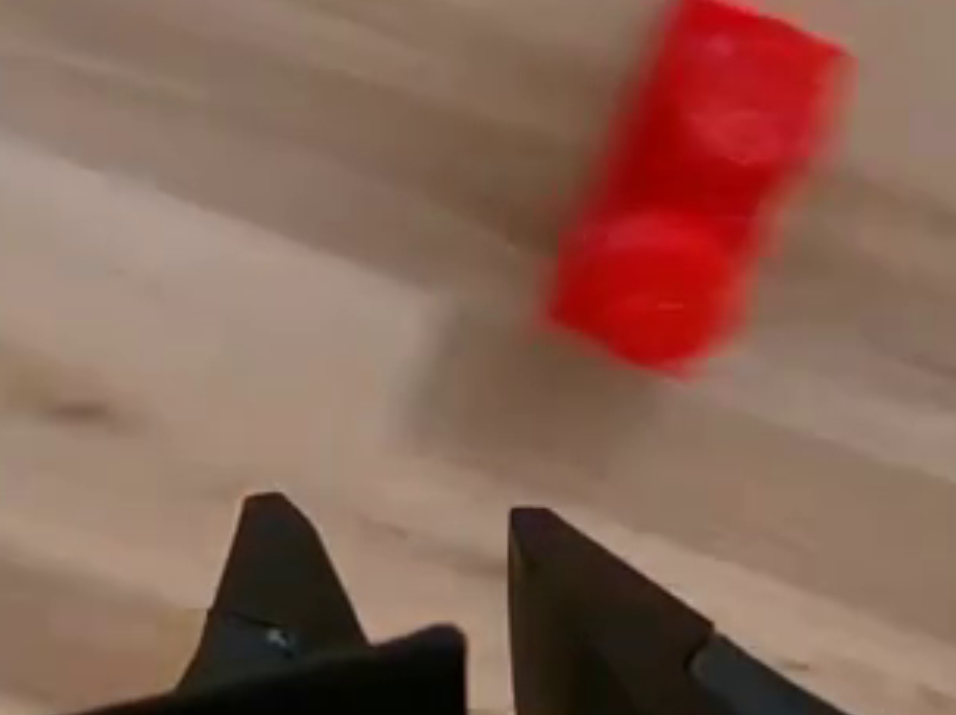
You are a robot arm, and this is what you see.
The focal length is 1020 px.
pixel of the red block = (697, 174)
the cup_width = Not visible
